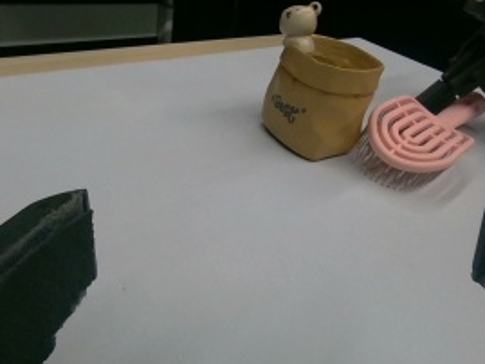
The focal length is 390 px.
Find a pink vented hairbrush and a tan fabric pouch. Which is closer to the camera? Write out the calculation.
Pink vented hairbrush: at (411, 132), depth ≈ 31.0 cm
Tan fabric pouch: at (318, 98), depth ≈ 28.1 cm
Comparison: 28.1 < 31.0
Answer: tan fabric pouch
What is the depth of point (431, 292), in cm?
22.1
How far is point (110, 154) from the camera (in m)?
0.269
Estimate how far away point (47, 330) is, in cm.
6.9
